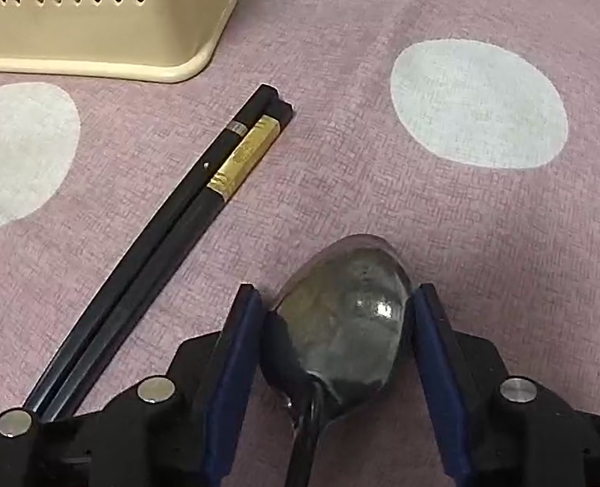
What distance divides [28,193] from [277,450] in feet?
0.383

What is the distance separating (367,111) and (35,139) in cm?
12.4

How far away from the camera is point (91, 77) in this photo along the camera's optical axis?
0.176 meters

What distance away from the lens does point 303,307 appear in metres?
0.119

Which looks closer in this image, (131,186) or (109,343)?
(109,343)

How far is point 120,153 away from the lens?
158mm

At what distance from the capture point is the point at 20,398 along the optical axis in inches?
4.76

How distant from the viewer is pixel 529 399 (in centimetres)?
7.6

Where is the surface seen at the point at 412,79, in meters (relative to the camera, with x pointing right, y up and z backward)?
(0.041, 0.060, -0.169)

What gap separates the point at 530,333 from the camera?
0.126 meters

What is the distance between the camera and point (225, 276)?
0.138m

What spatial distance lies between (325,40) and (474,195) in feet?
0.284

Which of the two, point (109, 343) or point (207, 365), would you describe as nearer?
point (207, 365)

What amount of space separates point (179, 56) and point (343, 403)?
0.131 m

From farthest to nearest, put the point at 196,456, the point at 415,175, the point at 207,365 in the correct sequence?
1. the point at 415,175
2. the point at 207,365
3. the point at 196,456

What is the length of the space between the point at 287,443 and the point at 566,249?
0.329ft

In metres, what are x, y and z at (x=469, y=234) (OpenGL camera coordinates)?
(0.051, 0.002, -0.140)

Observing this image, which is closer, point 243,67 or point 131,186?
point 131,186

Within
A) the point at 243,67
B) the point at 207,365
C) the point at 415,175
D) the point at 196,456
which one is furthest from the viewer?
the point at 243,67

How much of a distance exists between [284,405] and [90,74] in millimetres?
144

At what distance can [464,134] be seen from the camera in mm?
157

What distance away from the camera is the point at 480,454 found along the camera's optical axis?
72 millimetres

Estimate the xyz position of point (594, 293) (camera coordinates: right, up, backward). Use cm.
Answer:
(8.9, -1.8, -12.9)
